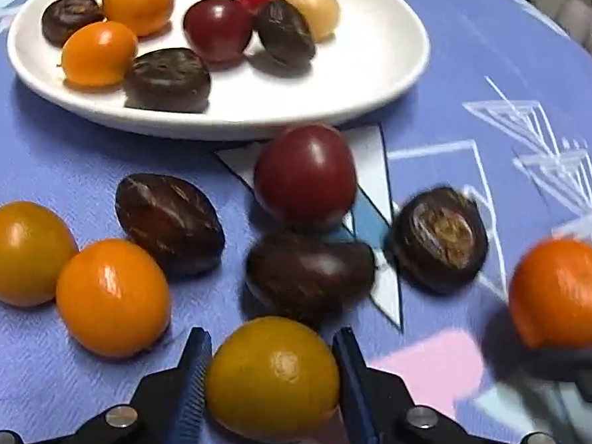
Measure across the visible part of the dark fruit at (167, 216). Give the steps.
Real span ≈ 4.1 cm
Edges: (126, 177), (218, 264)
Span in the image = sqrt((218 - 126)^2 + (264 - 177)^2) = 127 px
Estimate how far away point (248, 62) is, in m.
0.218
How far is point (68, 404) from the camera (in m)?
0.115
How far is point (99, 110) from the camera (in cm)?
14.4
